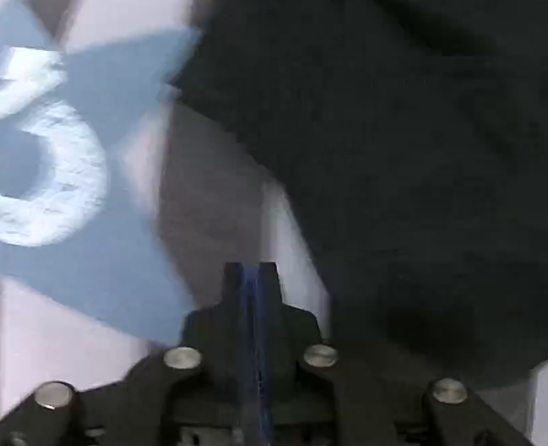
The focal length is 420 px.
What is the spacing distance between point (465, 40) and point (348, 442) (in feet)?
0.469

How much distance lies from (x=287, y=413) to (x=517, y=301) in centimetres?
9.9

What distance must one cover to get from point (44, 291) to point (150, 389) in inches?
3.97

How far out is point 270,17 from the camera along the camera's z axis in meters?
0.159

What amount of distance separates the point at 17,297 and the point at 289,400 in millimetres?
127

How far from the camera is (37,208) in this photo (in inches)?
6.11

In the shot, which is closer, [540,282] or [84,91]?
[540,282]

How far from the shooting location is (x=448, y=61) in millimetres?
140

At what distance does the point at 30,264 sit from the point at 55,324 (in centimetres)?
2.7

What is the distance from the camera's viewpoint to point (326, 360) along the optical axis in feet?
0.272

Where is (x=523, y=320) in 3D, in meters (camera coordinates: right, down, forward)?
(0.089, 0.038, 0.129)

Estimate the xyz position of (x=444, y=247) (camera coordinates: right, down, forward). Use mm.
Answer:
(57, 9, 133)

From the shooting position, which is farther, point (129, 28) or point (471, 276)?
point (129, 28)

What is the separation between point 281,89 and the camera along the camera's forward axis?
15.3 cm

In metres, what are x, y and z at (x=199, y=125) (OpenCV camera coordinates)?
(-0.030, -0.039, 0.164)

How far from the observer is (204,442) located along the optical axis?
0.074 m

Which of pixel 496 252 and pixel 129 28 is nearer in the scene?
pixel 496 252

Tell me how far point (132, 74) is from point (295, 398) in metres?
0.151

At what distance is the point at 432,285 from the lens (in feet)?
0.444

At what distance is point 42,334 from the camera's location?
143 mm

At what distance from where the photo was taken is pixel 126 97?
0.167 m
